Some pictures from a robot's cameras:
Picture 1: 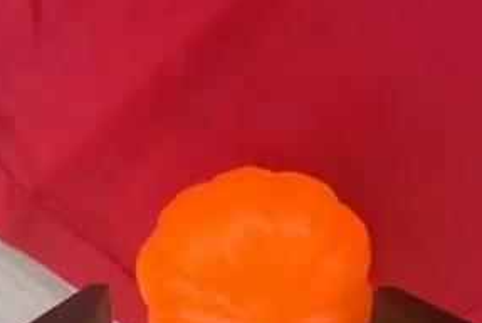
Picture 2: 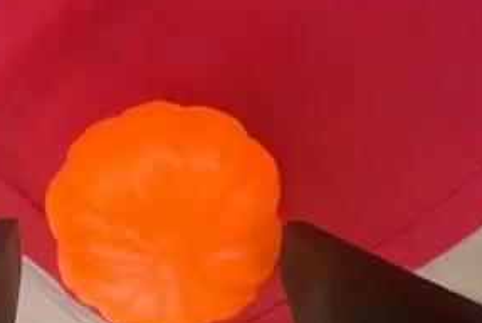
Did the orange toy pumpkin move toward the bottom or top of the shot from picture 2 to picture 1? bottom
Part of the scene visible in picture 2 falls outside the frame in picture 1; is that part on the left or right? right
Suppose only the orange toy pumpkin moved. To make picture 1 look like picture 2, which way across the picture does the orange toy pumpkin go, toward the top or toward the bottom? toward the top
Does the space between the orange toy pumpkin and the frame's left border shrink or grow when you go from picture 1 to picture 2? shrink
